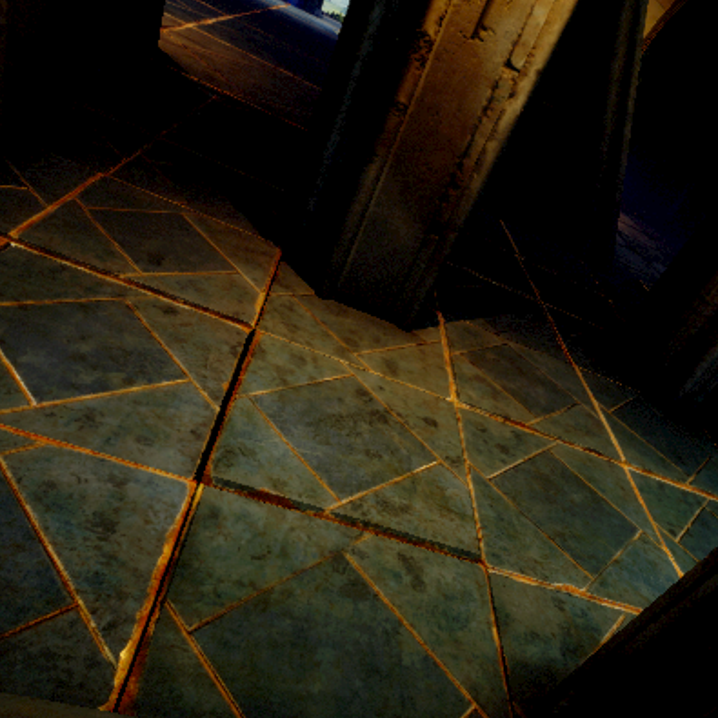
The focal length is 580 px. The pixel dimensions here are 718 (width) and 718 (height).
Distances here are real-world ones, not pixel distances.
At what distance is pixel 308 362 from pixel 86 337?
37.0 inches

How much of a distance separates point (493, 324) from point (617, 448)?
132 cm

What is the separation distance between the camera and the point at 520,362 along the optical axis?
151 inches

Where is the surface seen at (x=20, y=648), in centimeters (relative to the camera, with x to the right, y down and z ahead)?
(-79, 68, 132)

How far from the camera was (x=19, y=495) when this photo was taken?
1.66m

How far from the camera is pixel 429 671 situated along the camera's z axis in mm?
1631

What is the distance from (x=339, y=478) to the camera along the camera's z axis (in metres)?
2.20

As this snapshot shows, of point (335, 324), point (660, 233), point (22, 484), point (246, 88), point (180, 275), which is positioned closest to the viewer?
point (22, 484)

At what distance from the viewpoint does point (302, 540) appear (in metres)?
1.88

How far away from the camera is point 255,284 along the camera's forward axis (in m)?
3.26

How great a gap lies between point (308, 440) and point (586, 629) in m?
1.30

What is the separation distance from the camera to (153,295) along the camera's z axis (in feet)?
9.23

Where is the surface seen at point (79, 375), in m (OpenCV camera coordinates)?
(-1.01, 0.07, 2.18)

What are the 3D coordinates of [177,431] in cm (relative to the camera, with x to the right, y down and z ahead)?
(-65, 27, 213)

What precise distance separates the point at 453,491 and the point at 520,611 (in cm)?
57

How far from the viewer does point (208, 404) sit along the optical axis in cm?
232

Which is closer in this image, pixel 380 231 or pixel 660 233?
pixel 380 231

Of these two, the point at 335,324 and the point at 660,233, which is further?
the point at 660,233

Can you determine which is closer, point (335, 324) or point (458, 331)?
point (335, 324)

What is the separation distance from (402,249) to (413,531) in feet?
5.74

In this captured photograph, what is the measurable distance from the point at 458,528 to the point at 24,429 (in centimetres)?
155

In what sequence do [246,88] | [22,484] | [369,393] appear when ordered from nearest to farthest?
[22,484], [369,393], [246,88]

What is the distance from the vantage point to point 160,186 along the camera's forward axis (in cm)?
388
